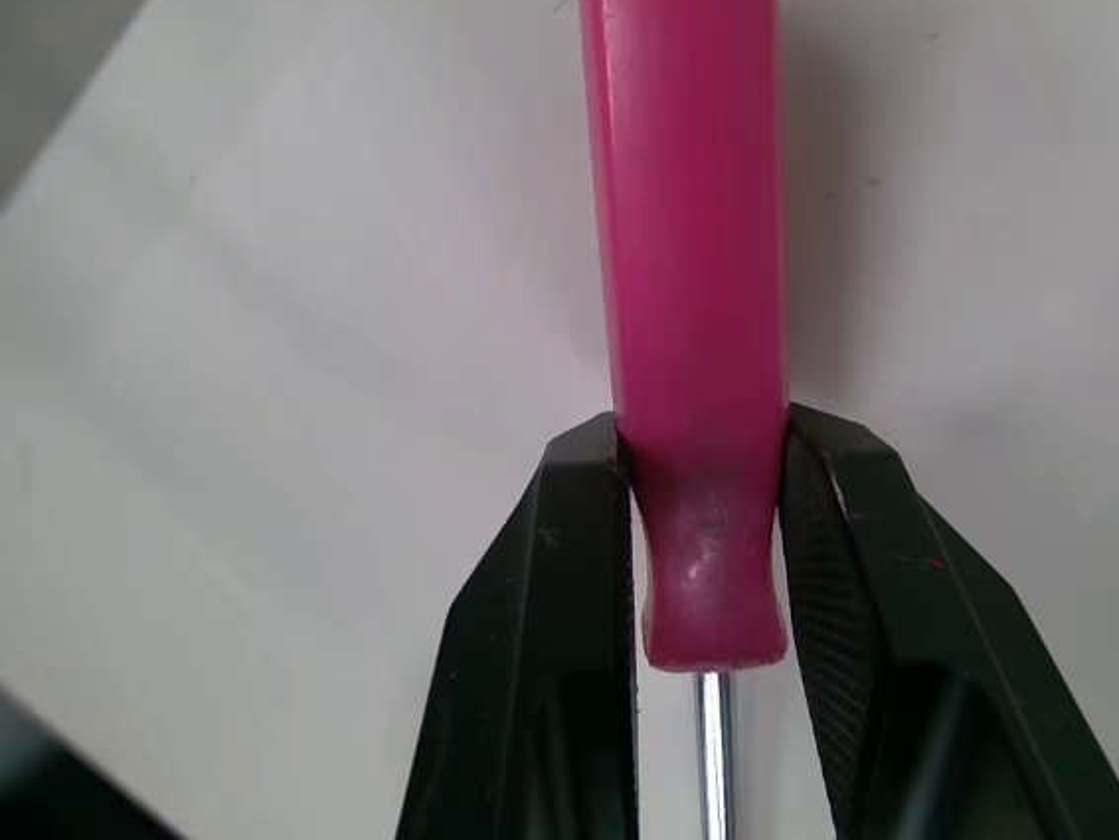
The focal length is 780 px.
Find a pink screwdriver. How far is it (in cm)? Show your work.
Position in the image: (681, 188)
Endpoints: (603, 283), (781, 279)
Apparent size = √((781 − 603)² + (283 − 279)²) = 178 px
Actual size ≈ 1.9 cm
Depth = focal length × actual size / apparent size = 780 × 1.9 / 178 = 8.3 cm
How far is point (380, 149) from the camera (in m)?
0.11
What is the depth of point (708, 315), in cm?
8.3
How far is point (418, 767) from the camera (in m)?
0.06
